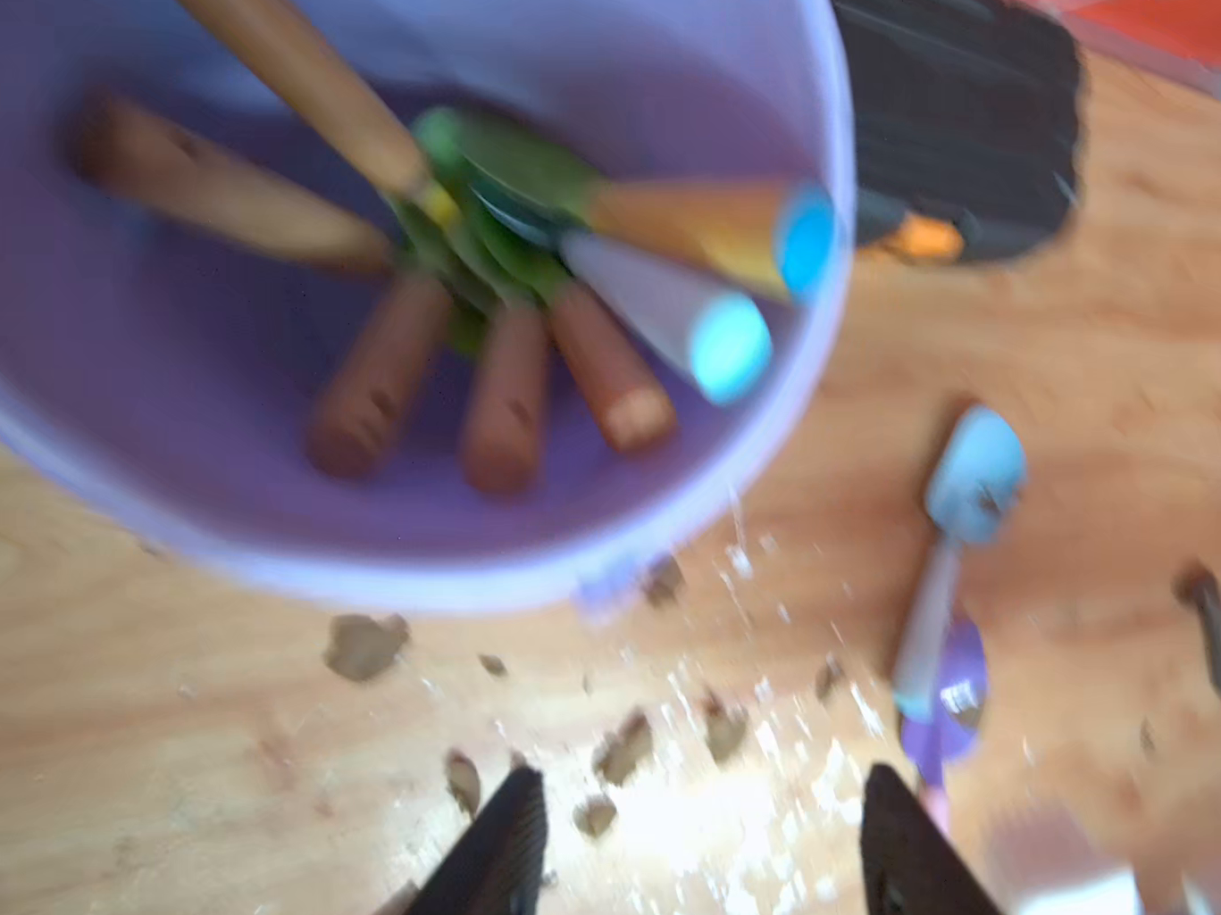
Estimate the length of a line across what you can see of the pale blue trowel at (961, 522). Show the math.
Physical size ≈ 20.2 cm
Endpoints: (896, 702), (1000, 417)
Apparent size = sqrt((1000 - 896)^2 + (702 - 417)^2) = 303 px
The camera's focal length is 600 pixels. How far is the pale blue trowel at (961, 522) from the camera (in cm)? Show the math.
Depth = focal length * physical size / apparent size = 600 * 20.2 / 303 = 40.0 cm
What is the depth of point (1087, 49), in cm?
48.9
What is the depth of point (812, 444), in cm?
38.5
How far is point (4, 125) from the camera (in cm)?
12.6
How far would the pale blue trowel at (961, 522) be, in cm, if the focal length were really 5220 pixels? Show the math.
Depth = focal length * physical size / apparent size = 5220 * 20.2 / 303 = 348.0 cm
